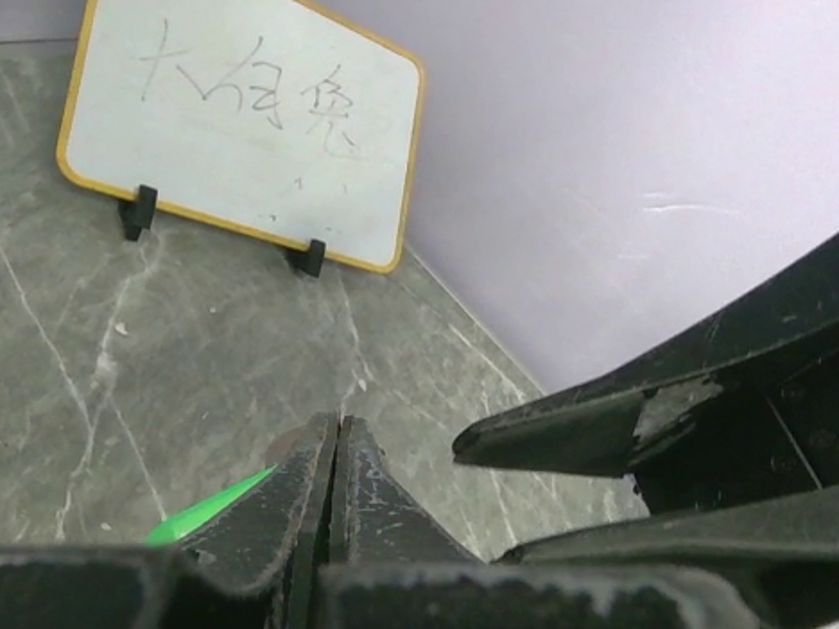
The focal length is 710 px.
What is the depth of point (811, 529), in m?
0.151
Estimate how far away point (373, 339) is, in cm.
61.5
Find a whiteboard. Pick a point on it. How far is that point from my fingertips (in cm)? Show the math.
Where the fingertips would meet: at (377, 435), depth ≈ 14.9 cm
Whiteboard: at (268, 117), depth ≈ 57.4 cm
Ahead = object depth − fingertip depth = 57.4 − 14.9 = 42.5 cm
Right of the fingertips ≈ -8.6 cm
Down from the fingertips ≈ -20.7 cm
Distance = √(ahead² + right² + down²) = √(42.5² + (-8.6)² + (-20.7)²) = 48.0 cm
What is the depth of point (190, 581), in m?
0.040
